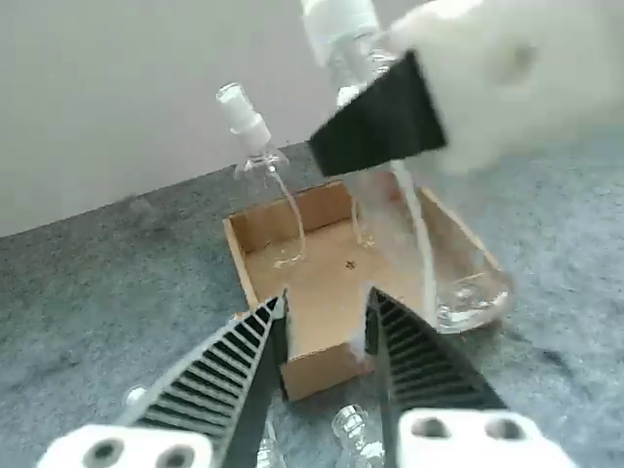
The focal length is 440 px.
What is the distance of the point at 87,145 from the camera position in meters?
0.43

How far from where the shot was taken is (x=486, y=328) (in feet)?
0.92

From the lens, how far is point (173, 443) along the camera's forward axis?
0.07m

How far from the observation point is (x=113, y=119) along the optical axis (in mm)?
422

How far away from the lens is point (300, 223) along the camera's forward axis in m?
0.34

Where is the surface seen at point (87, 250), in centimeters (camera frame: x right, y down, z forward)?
(-20.5, 1.5, 40.5)

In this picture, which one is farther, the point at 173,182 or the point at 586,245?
the point at 173,182

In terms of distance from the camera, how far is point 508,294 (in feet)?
0.98

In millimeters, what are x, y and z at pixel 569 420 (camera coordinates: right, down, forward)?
(134, 97, 230)

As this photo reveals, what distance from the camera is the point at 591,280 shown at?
0.30 meters

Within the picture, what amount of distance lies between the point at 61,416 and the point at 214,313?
0.367ft

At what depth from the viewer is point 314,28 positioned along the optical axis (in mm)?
147

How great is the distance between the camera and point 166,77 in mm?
418

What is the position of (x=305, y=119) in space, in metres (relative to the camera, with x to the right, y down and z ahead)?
(-0.007, -0.128, 0.491)

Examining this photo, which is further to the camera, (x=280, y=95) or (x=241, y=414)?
(x=280, y=95)

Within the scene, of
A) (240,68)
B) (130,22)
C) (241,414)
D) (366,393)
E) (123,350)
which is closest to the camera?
(241,414)

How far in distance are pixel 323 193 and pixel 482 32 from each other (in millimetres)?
283

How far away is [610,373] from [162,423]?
0.26m

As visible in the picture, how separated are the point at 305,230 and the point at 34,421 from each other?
0.756 ft

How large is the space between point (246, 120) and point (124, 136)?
0.698ft

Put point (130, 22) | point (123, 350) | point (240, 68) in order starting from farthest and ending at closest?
point (240, 68), point (130, 22), point (123, 350)

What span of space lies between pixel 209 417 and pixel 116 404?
0.23m

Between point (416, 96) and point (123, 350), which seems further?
point (123, 350)
